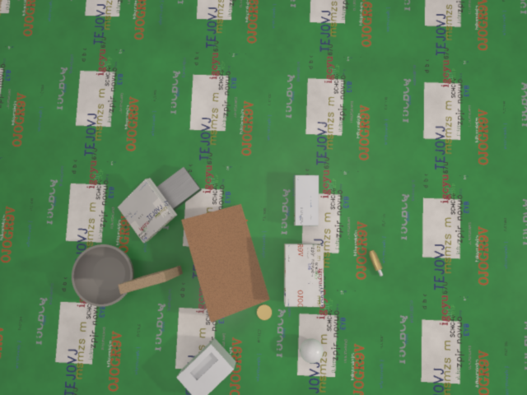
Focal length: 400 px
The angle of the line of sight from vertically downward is 5°.
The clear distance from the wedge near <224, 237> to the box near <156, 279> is 3 centimeters.
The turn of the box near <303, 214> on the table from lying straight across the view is 89°.
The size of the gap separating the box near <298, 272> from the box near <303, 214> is 3 centimeters.
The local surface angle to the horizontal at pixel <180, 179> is 0°.
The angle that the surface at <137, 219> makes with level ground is 25°.
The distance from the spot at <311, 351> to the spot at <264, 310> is 9 centimeters.
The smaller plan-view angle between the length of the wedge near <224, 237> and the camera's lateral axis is 73°.
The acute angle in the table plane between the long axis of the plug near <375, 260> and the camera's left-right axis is 68°.
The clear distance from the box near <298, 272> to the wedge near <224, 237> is 2 centimeters.
